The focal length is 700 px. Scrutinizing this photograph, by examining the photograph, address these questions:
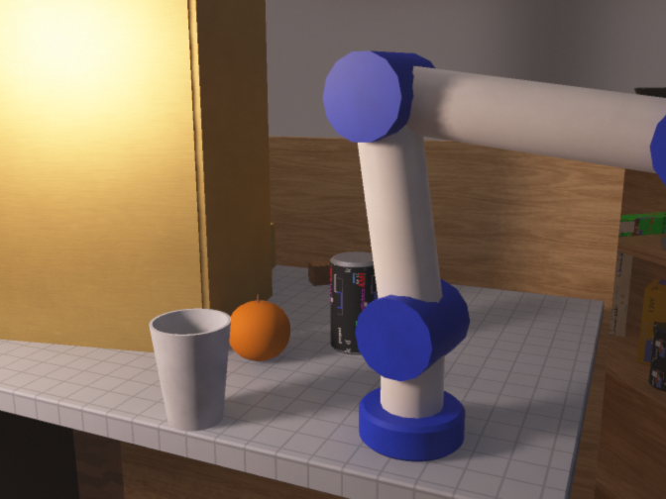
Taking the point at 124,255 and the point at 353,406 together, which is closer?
the point at 353,406

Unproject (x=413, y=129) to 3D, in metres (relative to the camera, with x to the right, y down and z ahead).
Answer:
(0.070, -0.105, 0.616)

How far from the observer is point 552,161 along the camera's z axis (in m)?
1.202

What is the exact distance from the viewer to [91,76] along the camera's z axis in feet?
2.746

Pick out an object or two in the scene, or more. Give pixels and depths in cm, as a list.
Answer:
- can (350,297): 87.9 cm
- cube (319,272): 119.9 cm
- cup (192,365): 67.8 cm

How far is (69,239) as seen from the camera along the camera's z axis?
89.4cm

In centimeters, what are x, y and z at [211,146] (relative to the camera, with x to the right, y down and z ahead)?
(-15.0, -12.7, 86.1)

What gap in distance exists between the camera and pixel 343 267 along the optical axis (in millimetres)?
874

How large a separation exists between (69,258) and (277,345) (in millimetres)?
297

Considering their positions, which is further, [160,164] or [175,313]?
[160,164]

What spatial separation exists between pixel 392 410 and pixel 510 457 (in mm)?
116

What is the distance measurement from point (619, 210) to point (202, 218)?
711mm

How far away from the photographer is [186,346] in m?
0.670

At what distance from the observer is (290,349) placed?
3.009 ft

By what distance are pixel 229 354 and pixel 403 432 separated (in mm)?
328

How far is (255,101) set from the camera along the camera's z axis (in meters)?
1.018

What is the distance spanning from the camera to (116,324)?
0.909m

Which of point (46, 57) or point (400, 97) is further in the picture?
point (46, 57)
